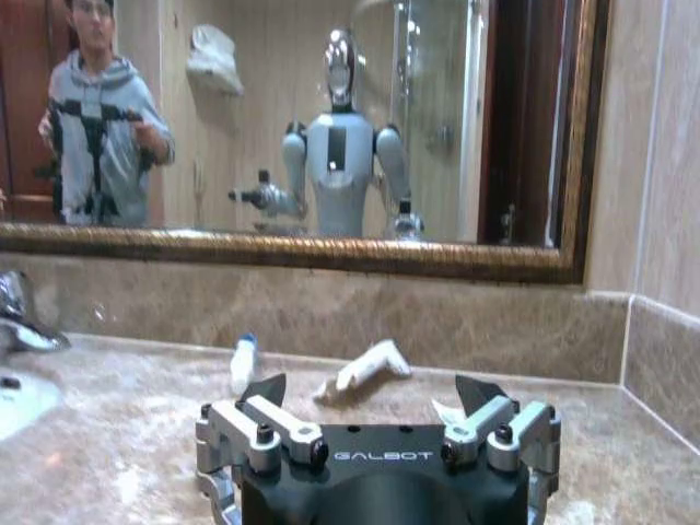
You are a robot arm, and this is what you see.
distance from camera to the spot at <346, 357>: 68 centimeters
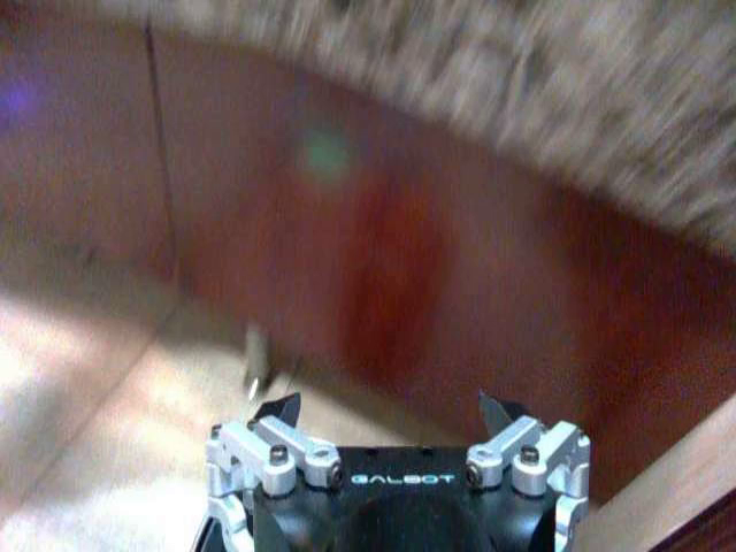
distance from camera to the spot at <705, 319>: 40 centimeters
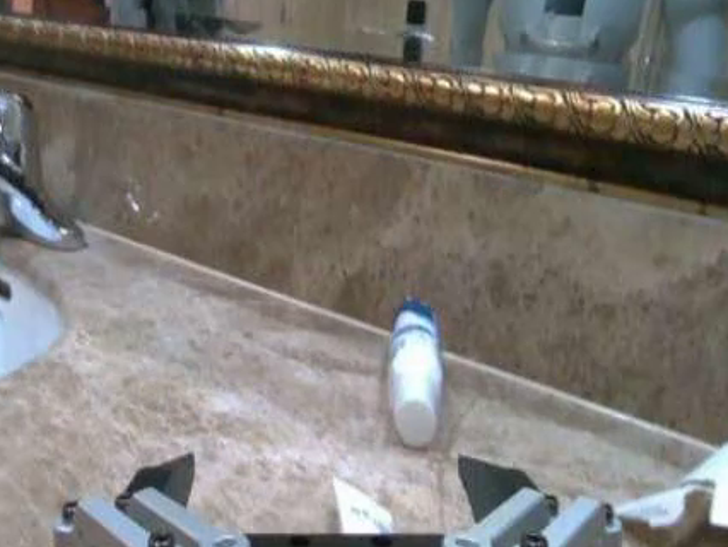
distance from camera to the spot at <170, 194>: 58 centimeters
